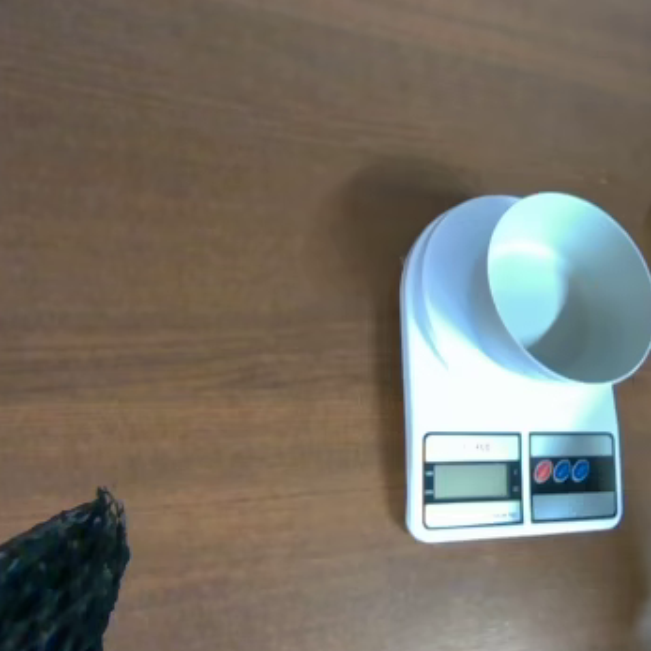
Input: I need the distance from the fingertips to the display. I need it in metres. A rough figure will do.
Output: 0.28
Input: Which direction and how far sideways to align the fingertips with the scale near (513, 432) in metres? A rough figure will do. Use signs: + is right.
Output: 0.06
Input: How much more must the gripper move forward for its fingers to be level with the scale in metres? A rough figure will do.
Output: 0.24
